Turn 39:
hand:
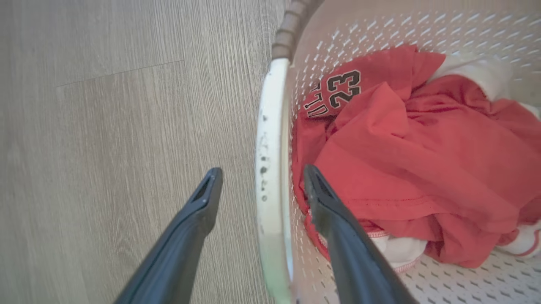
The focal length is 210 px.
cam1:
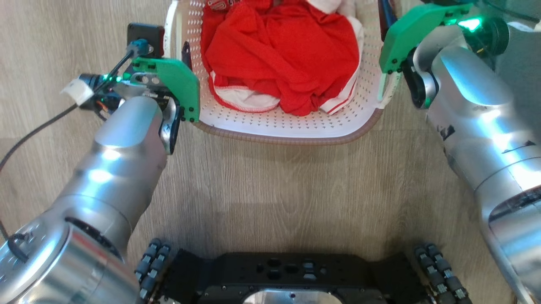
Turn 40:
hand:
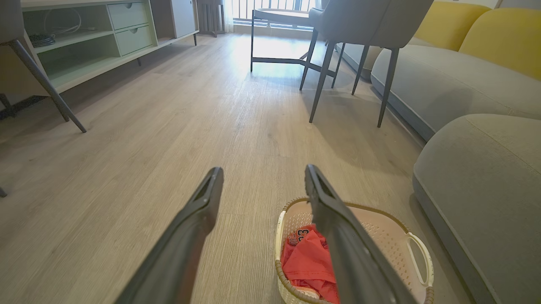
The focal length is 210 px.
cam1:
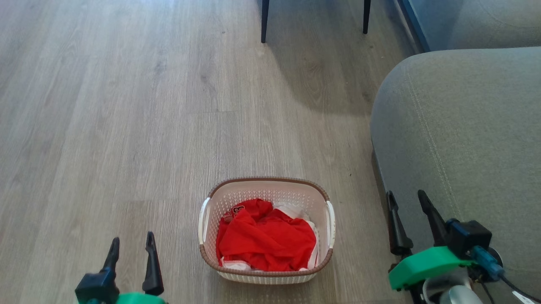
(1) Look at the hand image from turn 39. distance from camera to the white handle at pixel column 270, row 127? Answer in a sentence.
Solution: The distance from the camera to the white handle at pixel column 270, row 127 is 9.1 centimeters.
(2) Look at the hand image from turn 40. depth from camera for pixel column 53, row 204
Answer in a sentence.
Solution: The distance between the lens and pixel column 53, row 204 is 63.3 centimeters.
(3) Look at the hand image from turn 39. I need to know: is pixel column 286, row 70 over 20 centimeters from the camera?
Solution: Nope
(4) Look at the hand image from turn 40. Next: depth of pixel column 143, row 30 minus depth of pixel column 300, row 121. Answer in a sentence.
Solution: Pixel column 143, row 30 is farther from the camera than pixel column 300, row 121 by 29.1 centimeters.
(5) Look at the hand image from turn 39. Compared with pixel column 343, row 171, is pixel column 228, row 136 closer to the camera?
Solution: Nope
